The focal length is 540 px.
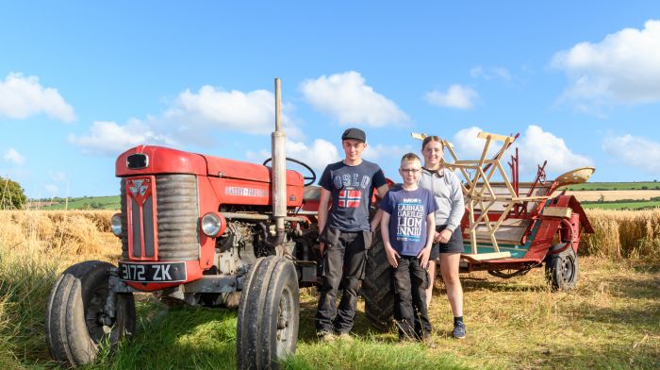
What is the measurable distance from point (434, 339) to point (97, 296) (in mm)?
2790

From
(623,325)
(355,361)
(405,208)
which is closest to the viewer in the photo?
(355,361)

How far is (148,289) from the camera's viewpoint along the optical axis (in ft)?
12.2

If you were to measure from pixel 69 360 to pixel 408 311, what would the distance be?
2542 mm

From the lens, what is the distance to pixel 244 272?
3773 millimetres

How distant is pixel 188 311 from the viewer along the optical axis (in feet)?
16.7

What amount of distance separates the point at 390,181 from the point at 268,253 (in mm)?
2451

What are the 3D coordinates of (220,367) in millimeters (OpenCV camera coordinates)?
(-765, 1271, 3787)

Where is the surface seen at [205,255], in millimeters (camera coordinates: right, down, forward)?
(-873, 491, 3801)

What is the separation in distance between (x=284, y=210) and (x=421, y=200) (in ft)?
3.68

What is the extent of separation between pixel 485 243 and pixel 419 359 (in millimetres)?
4303

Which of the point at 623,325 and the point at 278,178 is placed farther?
the point at 623,325

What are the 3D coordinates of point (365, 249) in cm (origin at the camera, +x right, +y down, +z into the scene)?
(29, 53, 442)

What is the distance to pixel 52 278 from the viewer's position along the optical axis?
541cm

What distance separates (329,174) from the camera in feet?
15.0

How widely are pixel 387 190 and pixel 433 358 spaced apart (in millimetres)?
1413

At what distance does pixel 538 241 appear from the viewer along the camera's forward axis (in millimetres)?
7180

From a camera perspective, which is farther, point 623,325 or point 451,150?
point 451,150

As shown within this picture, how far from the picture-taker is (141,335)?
175 inches

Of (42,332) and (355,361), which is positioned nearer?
(355,361)

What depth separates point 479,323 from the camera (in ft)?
18.3

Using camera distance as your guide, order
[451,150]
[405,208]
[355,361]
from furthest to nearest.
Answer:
[451,150], [405,208], [355,361]

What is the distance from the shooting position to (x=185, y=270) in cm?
363
